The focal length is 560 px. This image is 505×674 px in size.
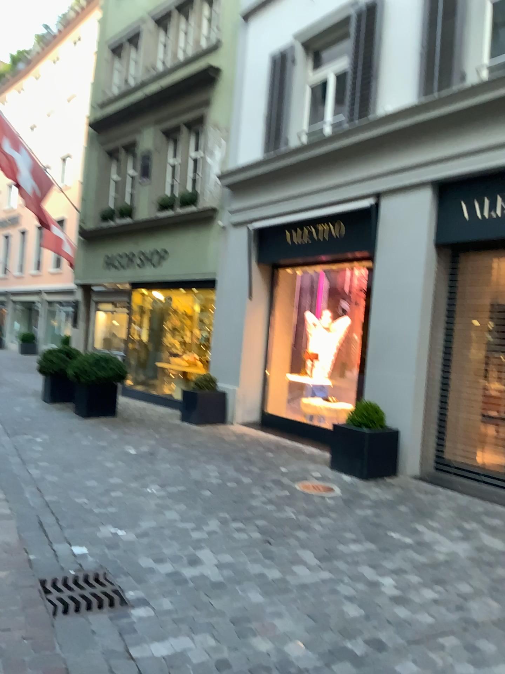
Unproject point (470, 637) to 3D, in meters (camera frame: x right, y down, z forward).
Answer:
(1.03, 1.44, 2.63)

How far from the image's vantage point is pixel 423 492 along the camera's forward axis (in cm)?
495

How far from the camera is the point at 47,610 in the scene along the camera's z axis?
103 inches

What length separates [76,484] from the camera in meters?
4.68

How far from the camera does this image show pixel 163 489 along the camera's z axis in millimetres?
4645

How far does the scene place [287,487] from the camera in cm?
492

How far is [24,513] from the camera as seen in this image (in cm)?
394

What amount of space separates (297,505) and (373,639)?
6.29ft

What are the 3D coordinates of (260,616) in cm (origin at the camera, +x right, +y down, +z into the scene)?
(4, 137, 269)

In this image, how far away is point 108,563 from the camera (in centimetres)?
319

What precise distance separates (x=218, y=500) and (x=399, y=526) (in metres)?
1.40

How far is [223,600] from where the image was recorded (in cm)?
283

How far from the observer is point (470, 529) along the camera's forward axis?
4105 millimetres

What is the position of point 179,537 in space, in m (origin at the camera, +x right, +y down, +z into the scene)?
(-0.47, 1.35, 3.65)
